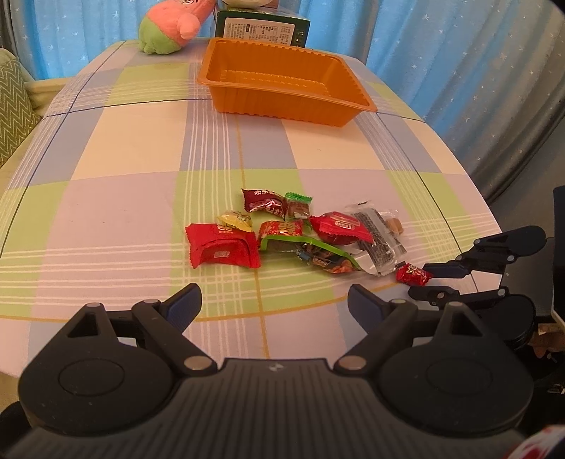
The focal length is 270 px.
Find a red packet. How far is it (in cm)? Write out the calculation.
Pixel: (214, 243)
Edge pixels: (190, 245), (256, 245)
Span in pixels = 256 - 190 = 66 px
Physical span ~ 5.8 cm
Distance = focal length * physical span / span in pixels = 270 * 5.8 / 66 = 23.7 cm
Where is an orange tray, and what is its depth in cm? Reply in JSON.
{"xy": [248, 77], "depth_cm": 45.5}
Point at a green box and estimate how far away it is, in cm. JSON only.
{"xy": [281, 26], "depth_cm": 45.3}
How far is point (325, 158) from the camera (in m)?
0.36
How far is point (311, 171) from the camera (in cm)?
33.4
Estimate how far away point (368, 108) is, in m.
0.36
